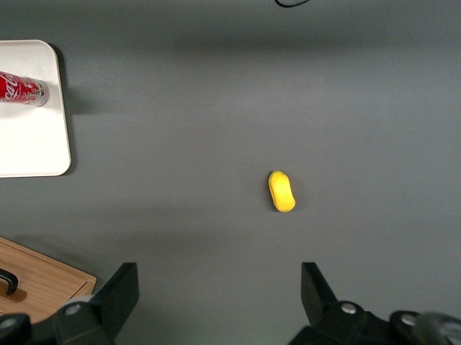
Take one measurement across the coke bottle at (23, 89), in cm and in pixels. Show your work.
True size: about 4.9 cm
Edges: (22, 104), (25, 77)
Apparent size = sqrt((25 - 22)^2 + (104 - 77)^2) = 27 px
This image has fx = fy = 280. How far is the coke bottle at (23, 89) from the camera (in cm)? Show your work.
Depth = focal length * true size / apparent size = 280 * 4.9 / 27 = 50.8 cm
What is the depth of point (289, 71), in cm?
55.7
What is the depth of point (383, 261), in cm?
62.9
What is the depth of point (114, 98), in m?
0.560
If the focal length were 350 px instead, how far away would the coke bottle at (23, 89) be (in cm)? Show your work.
Depth = focal length * true size / apparent size = 350 * 4.9 / 27 = 63.5 cm
